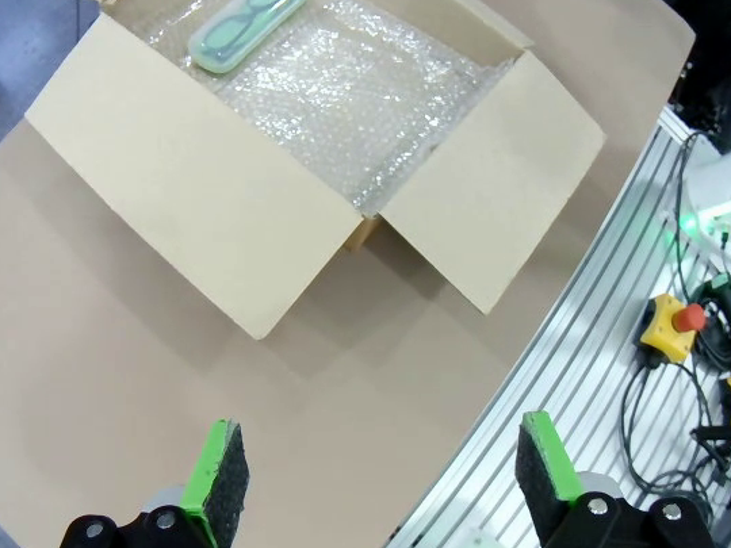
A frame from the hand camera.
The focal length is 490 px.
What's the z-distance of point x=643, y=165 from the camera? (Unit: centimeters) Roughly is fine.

76 cm

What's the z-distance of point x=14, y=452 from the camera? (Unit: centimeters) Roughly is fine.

37 cm

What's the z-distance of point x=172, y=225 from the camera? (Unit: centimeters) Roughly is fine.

38 cm

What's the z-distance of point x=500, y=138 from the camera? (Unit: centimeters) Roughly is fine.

41 cm

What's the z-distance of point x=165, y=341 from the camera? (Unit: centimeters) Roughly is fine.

43 cm

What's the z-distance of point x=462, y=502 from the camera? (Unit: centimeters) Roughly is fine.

57 cm

